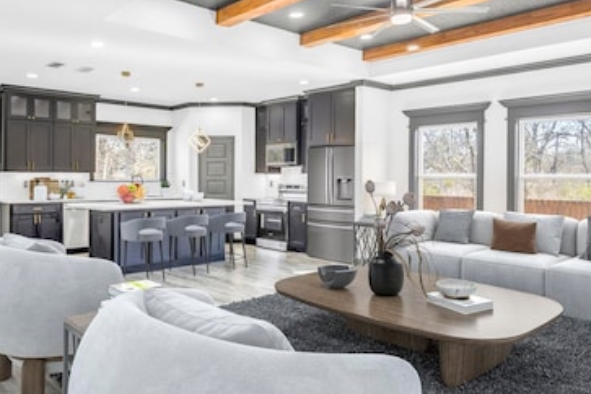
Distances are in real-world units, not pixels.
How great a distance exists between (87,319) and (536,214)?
18.2 feet

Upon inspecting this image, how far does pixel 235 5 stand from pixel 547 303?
3316mm

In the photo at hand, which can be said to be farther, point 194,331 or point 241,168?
point 241,168

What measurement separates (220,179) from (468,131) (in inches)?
164

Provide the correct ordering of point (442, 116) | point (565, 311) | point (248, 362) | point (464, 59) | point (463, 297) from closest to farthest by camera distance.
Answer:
point (248, 362)
point (463, 297)
point (565, 311)
point (464, 59)
point (442, 116)

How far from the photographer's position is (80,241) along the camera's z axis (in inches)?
296

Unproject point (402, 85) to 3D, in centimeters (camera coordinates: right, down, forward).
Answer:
(152, -164, 737)

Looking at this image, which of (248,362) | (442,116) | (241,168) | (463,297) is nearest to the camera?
(248,362)

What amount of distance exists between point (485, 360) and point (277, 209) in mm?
5183

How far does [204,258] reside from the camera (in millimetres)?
6846

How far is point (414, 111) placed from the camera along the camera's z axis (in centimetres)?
726

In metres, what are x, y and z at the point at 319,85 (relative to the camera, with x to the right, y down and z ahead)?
(0.33, -1.65, 7.26)

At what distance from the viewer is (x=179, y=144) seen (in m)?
9.08

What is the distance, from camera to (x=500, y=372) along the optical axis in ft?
11.4

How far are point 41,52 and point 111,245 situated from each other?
8.08 ft

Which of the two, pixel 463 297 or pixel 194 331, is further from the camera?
pixel 463 297

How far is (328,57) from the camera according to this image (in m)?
5.99

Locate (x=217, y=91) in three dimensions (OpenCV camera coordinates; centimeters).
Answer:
(-128, -170, 774)

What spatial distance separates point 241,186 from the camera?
8.81 m

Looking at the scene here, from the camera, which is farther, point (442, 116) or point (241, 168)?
point (241, 168)

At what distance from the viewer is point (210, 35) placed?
4.46 meters

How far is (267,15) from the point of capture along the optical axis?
4.73 meters

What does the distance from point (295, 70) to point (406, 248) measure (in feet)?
8.08
